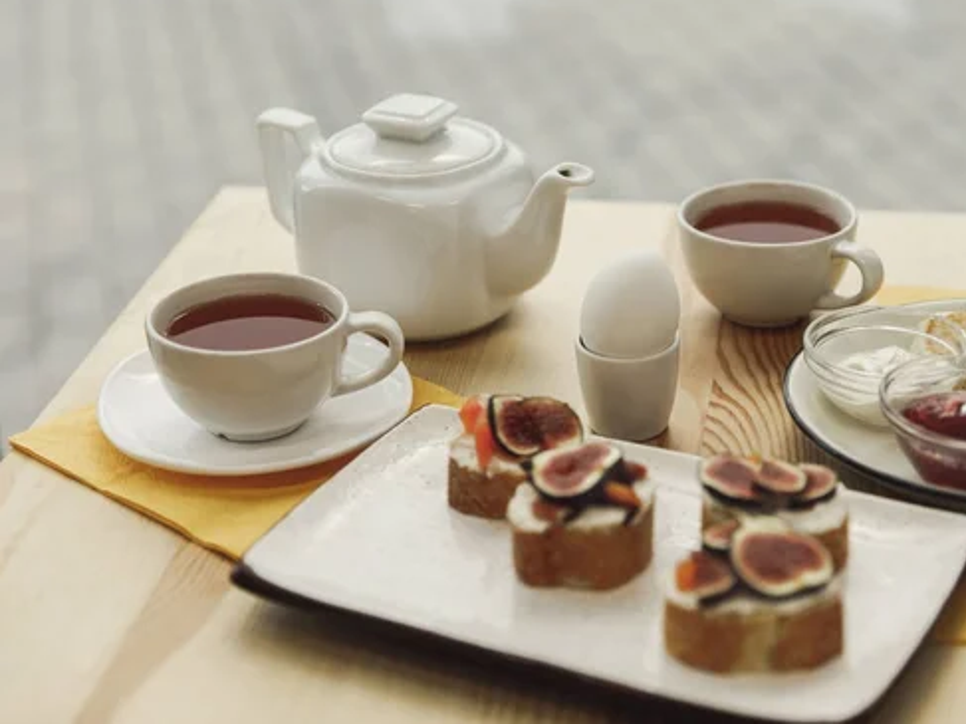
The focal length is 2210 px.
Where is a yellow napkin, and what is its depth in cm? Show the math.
Pixel: (187, 492)
Opposite edges: (12, 445), (457, 405)
Apparent size = √((457 − 12)² + (445 − 405)²) = 447 px
Physical size ≈ 21.8 cm
Distance = focal length × physical size ÷ apparent size = 2210 × 21.8 ÷ 447 = 107.8 cm
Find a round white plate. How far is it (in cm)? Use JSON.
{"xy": [903, 475], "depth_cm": 106.1}
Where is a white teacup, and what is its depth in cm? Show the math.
Pixel: (264, 371)
Opposite edges: (157, 369), (403, 348)
Apparent size = √((403 − 157)² + (369 − 348)²) = 247 px
Physical size ≈ 12.1 cm
Distance = focal length × physical size ÷ apparent size = 2210 × 12.1 ÷ 247 = 108.3 cm
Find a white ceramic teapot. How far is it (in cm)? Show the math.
Pixel: (415, 213)
Opposite edges: (264, 165), (554, 252)
Apparent size = √((554 − 264)² + (252 − 165)²) = 303 px
Physical size ≈ 16.5 cm
Distance = focal length × physical size ÷ apparent size = 2210 × 16.5 ÷ 303 = 120.3 cm
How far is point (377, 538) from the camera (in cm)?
102.1
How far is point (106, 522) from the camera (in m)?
1.061
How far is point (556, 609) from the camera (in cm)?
96.4
